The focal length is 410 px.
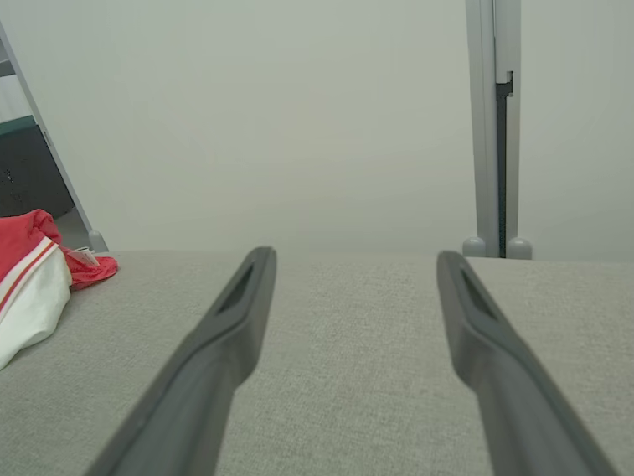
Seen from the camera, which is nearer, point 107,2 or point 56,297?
point 56,297

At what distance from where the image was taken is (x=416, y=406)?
0.24 m

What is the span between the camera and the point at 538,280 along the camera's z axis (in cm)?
33.9

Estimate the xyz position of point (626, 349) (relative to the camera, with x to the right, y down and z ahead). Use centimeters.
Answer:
(19.7, 7.2, 23.9)

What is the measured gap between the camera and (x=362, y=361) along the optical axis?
0.920ft

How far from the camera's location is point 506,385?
0.07 metres

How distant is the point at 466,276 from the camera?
0.304 feet

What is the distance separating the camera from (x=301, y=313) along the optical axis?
35.3cm

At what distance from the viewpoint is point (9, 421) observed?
1.022 feet

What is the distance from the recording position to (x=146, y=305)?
0.43 metres

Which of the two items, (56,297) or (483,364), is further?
(56,297)

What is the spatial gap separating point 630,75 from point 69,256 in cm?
72.8

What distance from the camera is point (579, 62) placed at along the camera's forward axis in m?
0.49

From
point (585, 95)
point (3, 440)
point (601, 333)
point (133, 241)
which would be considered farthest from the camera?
point (133, 241)

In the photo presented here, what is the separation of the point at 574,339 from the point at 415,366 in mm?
109

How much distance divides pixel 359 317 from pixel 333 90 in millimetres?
446

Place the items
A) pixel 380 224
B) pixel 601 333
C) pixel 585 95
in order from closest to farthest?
pixel 601 333
pixel 585 95
pixel 380 224

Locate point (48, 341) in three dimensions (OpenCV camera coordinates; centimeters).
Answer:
(-25.1, 9.7, 40.6)

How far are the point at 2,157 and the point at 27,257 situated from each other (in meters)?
1.89

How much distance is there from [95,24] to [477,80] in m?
0.72

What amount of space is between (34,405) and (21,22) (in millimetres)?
910

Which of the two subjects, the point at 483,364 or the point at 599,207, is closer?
the point at 483,364

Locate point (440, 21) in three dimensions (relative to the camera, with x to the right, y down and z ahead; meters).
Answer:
(0.170, -0.298, 0.546)
